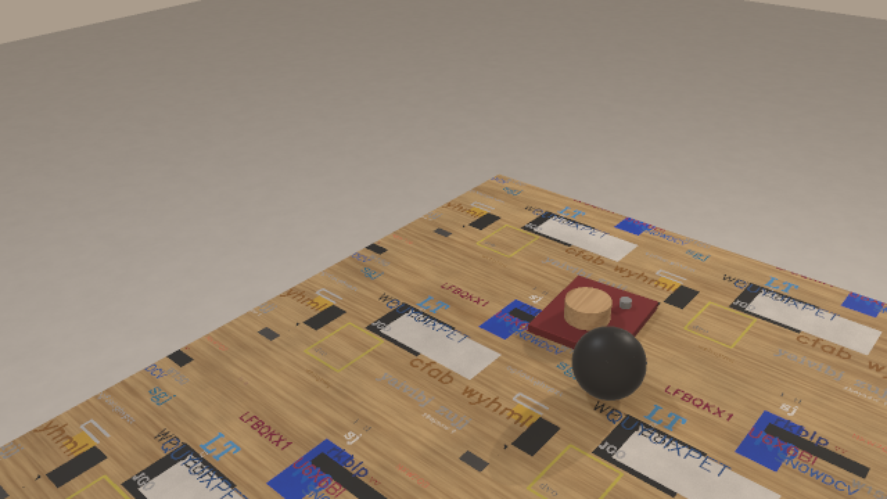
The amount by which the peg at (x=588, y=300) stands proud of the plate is 1.8 cm.
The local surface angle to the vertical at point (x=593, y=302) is 90°.
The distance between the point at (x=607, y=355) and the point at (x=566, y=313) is 10.8 cm.
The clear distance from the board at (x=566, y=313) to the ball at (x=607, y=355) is 1.2 cm.
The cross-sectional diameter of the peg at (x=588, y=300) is 4.1 cm.
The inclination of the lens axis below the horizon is 31°.
